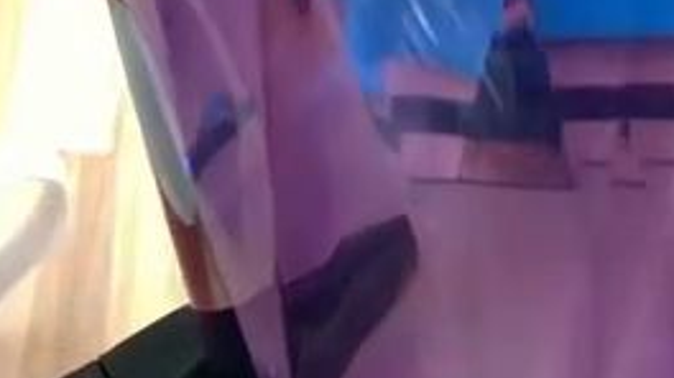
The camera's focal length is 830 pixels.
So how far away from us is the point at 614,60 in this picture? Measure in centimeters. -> About 6.0 cm.
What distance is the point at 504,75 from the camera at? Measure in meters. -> Estimated at 0.062 m.
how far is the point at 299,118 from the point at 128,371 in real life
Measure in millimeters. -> I get 28 mm.
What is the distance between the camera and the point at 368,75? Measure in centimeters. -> The point at 368,75 sits about 6.4 cm away.
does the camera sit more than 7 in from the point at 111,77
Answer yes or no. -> yes
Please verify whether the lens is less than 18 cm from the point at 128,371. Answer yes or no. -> yes
